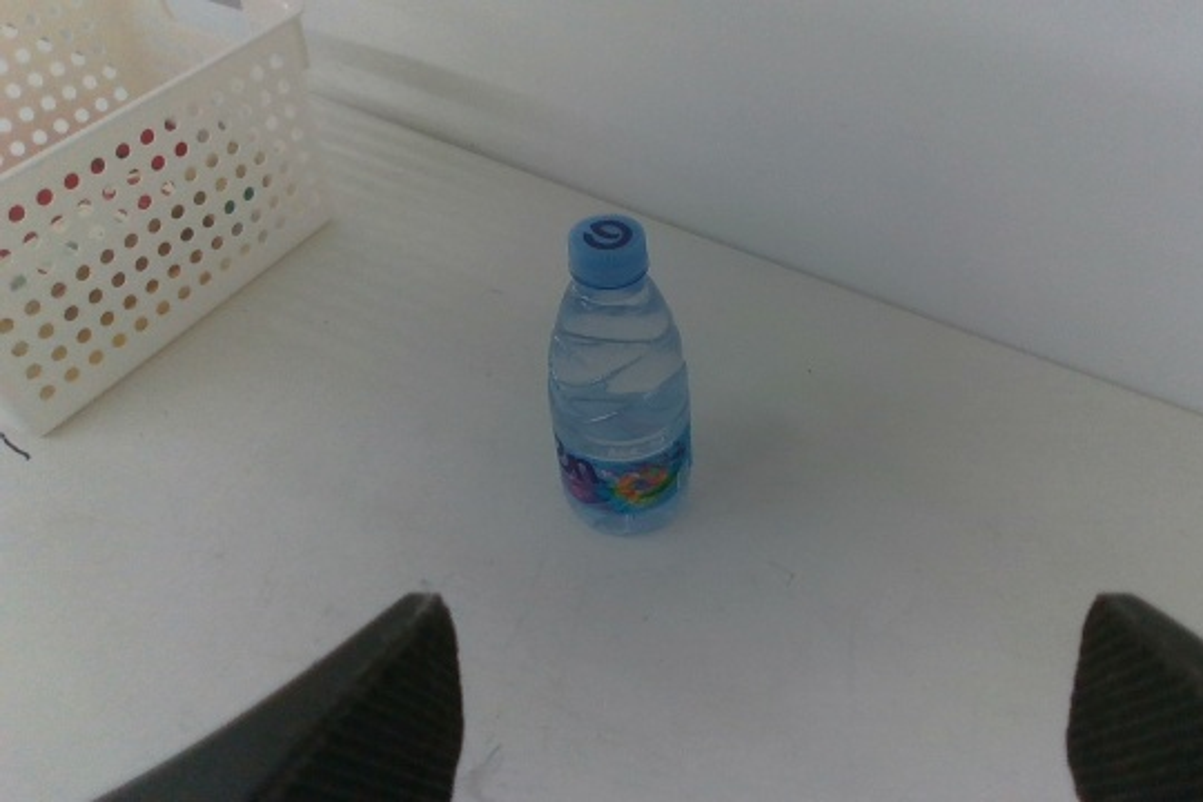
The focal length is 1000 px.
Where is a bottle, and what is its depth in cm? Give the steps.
Position in the image: (615, 346)
Endpoints: (549, 375), (687, 375)
Size in the image = 687 - 549 = 138 px
Real size ≈ 6.2 cm
Distance from the camera = focal length × real size / size in the image = 1000 × 6.2 / 138 = 44.9 cm
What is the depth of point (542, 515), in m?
0.512
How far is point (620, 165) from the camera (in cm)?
68.5
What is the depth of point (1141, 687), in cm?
10.1
